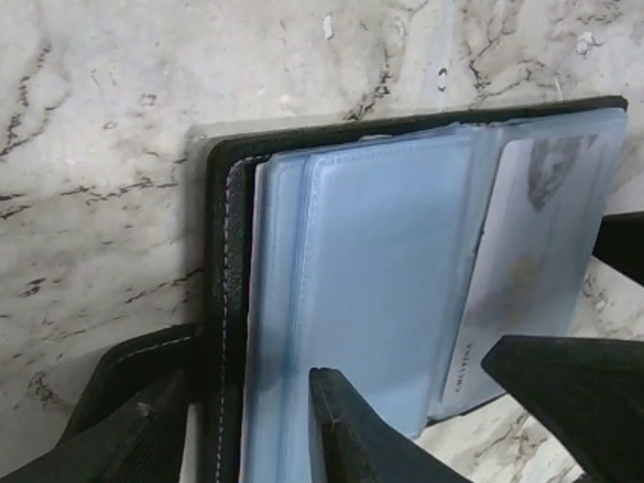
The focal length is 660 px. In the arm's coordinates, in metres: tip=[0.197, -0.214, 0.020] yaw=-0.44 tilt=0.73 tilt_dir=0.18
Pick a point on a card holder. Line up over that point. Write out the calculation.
Card holder: pixel (237, 154)
Spot straight below the gripper: (241, 378)
Gap right in the picture: about 0.002 m
Gap up in the picture: about 0.051 m
Picture right, in the arm's axes = (cos(yaw), sin(yaw)) = (cos(-0.44), sin(-0.44)) = (0.905, -0.426)
Picture up, in the arm's axes = (-sin(yaw), cos(yaw)) = (0.426, 0.905)
Move = gap right * picture right + gap up * picture up = 0.002 * (0.905, -0.426) + 0.051 * (0.426, 0.905) = (0.024, 0.045) m
Goal = tip + move = (0.197, -0.214) + (0.024, 0.045) = (0.221, -0.169) m
Length of the move = sqrt(0.024^2 + 0.045^2) = 0.051 m
Lined up before the move (within 0.02 m)? 0.051 >= 0.02, so no
